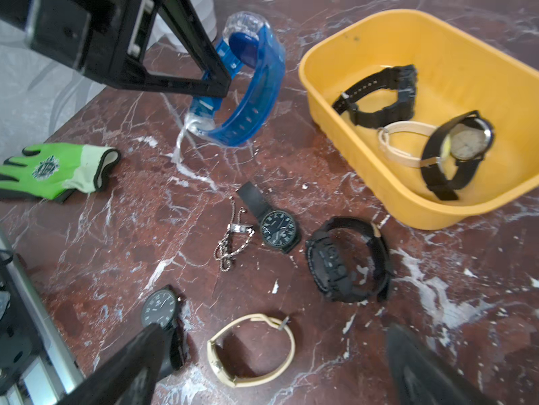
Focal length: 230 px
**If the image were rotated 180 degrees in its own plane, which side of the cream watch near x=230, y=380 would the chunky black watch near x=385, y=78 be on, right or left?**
Left.

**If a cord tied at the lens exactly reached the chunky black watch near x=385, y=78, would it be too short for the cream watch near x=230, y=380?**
No.

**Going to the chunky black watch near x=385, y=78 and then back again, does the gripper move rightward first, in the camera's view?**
Yes.

